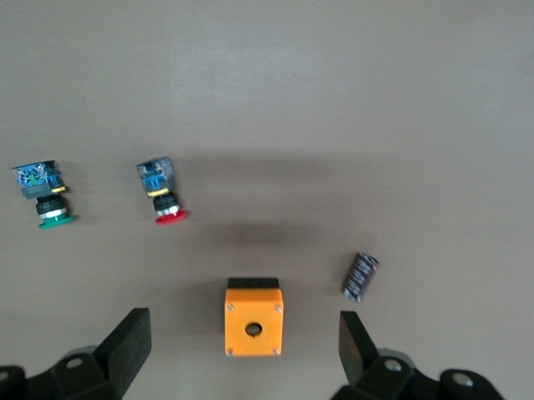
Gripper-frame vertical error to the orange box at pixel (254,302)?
down by 9cm
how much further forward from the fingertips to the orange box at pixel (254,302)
23cm
